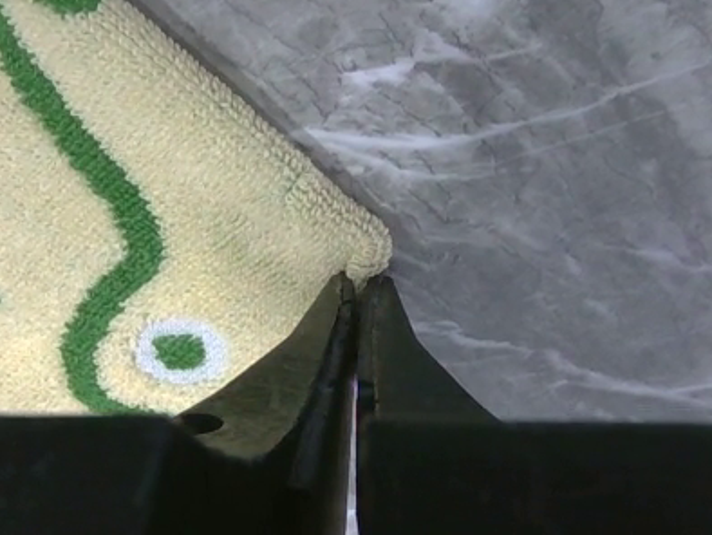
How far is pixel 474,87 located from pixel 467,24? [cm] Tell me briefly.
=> That's roughly 1.2 cm.
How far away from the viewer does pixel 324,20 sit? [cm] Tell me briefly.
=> 12.1 cm.
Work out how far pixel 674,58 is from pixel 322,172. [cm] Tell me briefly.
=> 6.8 cm or so.
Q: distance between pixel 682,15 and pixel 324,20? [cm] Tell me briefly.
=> Around 6.1 cm, point to point.
